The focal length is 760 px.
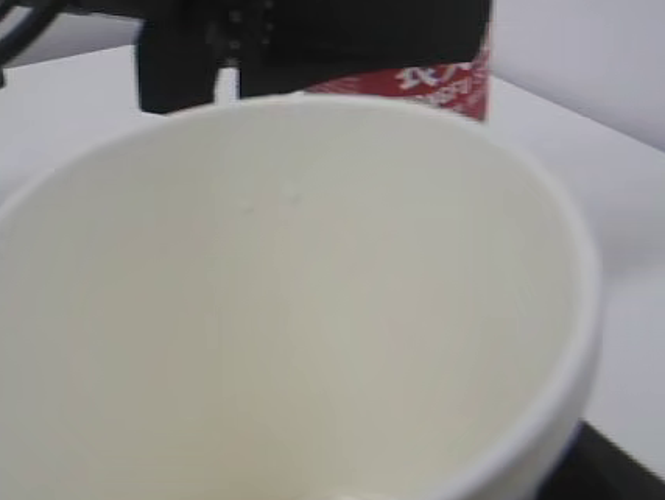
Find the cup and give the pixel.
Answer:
(259,373)

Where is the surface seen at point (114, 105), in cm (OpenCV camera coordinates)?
(-17.2, -11.4, 60.0)

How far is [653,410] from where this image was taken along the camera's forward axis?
0.915 ft

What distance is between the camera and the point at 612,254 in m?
0.367

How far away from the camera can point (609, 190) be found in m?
0.421

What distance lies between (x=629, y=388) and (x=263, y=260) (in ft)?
0.684

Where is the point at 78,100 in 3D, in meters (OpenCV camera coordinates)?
(-0.206, -0.121, 0.617)

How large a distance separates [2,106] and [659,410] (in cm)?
54.0

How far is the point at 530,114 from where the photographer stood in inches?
20.48

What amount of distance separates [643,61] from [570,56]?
5.9 centimetres

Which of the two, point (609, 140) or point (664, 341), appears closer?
point (664, 341)

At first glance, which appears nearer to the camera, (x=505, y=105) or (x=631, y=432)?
(x=631, y=432)

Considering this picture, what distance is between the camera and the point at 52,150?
53.1 cm

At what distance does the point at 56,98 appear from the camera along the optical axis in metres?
0.625

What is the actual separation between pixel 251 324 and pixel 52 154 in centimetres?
43.6

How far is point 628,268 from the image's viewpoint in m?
0.356

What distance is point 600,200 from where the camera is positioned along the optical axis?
41.3cm
